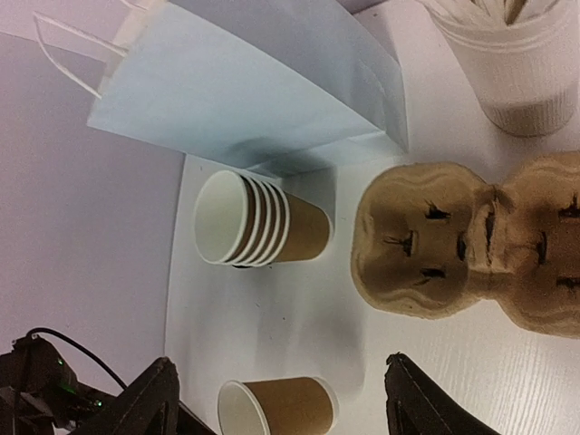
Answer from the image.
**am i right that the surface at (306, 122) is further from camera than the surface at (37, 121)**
no

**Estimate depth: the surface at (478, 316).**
0.228m

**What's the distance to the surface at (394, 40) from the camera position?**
0.331m

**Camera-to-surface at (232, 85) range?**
0.206m

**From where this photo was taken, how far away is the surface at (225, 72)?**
0.189m

